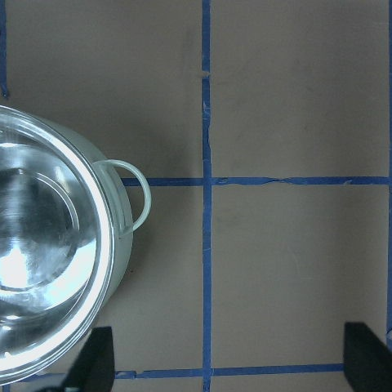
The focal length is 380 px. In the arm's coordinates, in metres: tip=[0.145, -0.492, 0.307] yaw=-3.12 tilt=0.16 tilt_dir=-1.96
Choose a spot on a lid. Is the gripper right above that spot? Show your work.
Lid: at (24, 244)
Spot straight below the gripper: (193, 252)
Gap right in the picture ≈ -0.187 m
Gap up in the picture ≈ 0.018 m
Picture right, in the arm's axes = (cos(yaw), sin(yaw)) = (cos(-3.12), sin(-3.12)) = (-1.000, -0.022)
Picture up, in the arm's axes = (-sin(yaw), cos(yaw)) = (0.022, -1.000)
Move = gap right × picture right + gap up × picture up = -0.187 × (-1.000, -0.022) + 0.018 × (0.022, -1.000) = (0.187, -0.014) m
Target = tip + move = (0.145, -0.492) + (0.187, -0.014) = (0.332, -0.506) m
Distance to move = √(0.187² + (-0.014)²) = 0.188 m
Lined up (within 0.02 m)? 0.188 ≥ 0.02, so no
